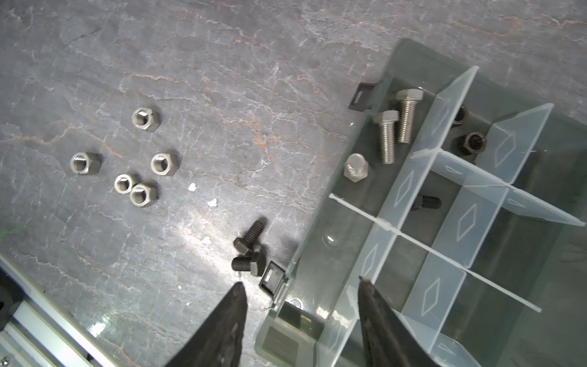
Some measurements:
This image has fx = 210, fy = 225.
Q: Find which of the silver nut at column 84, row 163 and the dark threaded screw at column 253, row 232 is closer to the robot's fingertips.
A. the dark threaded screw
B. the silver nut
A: A
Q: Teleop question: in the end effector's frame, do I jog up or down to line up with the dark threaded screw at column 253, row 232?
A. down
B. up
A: A
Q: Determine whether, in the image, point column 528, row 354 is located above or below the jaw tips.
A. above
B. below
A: B
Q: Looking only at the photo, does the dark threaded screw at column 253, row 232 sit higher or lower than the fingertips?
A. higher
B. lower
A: A
